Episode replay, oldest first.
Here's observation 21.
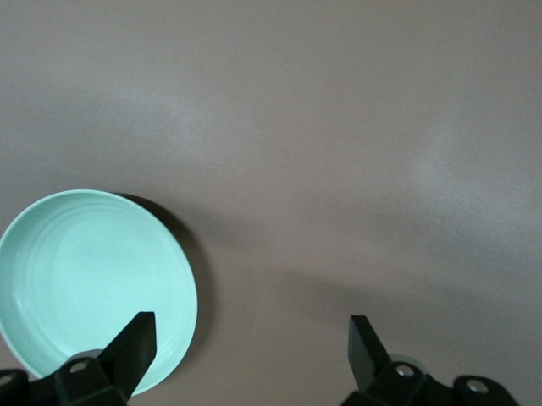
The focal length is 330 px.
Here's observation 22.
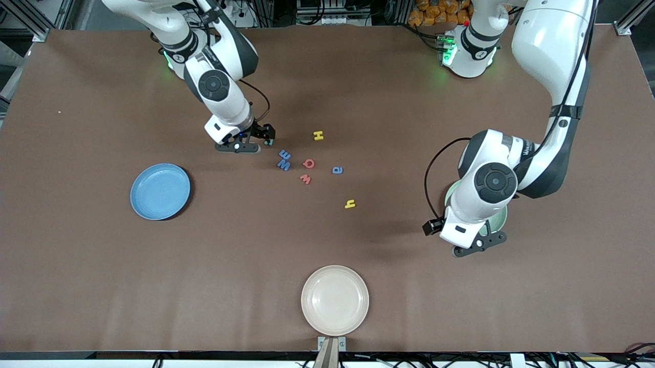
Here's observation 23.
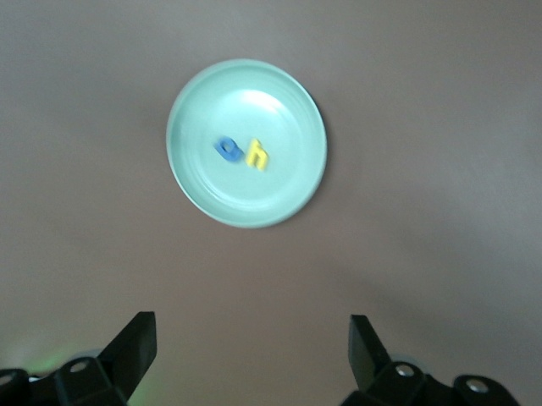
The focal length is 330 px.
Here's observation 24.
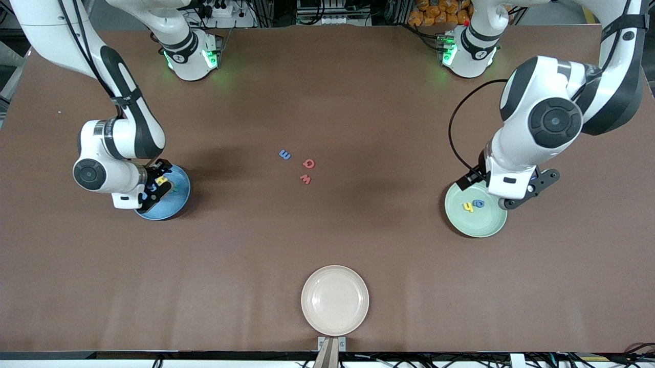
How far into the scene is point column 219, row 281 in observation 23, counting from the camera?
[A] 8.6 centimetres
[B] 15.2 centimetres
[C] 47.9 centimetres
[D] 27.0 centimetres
[C]
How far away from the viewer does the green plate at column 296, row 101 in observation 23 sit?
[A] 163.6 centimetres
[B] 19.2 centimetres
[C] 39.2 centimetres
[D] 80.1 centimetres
[C]
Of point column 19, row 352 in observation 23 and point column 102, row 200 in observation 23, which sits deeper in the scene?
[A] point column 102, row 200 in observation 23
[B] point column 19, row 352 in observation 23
[B]
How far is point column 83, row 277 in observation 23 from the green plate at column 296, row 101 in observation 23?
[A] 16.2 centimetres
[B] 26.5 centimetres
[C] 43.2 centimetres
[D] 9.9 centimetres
[C]
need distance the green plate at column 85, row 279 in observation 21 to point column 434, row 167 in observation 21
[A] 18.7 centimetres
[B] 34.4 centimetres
[B]
